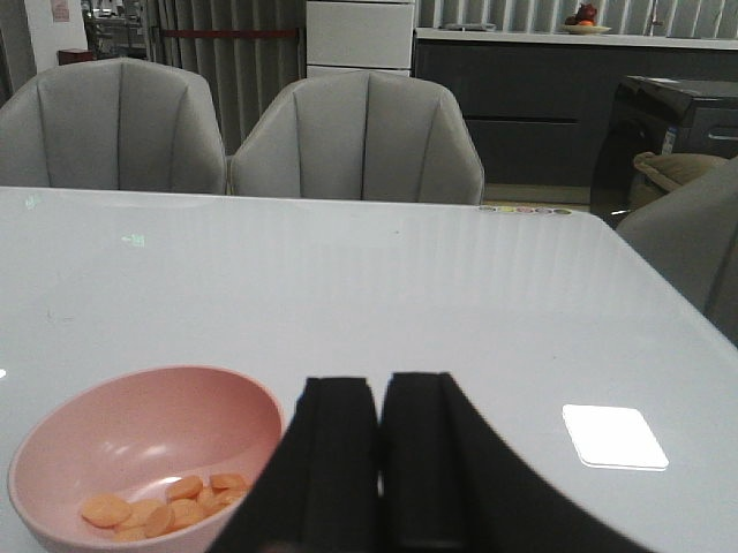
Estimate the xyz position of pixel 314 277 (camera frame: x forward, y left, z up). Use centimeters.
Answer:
(62.9, 5.7, -1.5)

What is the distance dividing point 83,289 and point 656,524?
53.6 cm

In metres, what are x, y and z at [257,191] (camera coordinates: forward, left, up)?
(1.086, 0.206, 0.137)

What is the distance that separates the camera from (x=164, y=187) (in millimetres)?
1146

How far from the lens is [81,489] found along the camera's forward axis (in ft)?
1.06

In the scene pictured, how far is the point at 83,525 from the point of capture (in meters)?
0.31

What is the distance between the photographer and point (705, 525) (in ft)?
1.09

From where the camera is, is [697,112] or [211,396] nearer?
[211,396]

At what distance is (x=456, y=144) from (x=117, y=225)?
1.977ft

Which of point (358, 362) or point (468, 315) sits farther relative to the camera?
point (468, 315)

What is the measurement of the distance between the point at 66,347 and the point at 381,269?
326 millimetres

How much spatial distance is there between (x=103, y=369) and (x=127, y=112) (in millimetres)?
839

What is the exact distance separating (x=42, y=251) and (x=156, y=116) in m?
0.54

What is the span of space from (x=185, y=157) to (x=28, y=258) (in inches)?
19.28

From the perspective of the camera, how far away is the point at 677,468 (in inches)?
14.83

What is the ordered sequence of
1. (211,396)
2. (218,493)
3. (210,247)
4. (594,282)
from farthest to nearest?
(210,247) > (594,282) > (211,396) > (218,493)

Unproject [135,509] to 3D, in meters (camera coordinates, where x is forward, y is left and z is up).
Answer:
(0.323, 0.130, -0.139)

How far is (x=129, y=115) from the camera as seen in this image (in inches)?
45.31

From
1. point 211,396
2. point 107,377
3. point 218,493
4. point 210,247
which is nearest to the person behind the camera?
point 218,493

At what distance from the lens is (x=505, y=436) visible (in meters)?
0.40

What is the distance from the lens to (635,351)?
1.670 feet

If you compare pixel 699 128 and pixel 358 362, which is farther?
pixel 699 128

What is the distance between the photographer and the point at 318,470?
84 millimetres
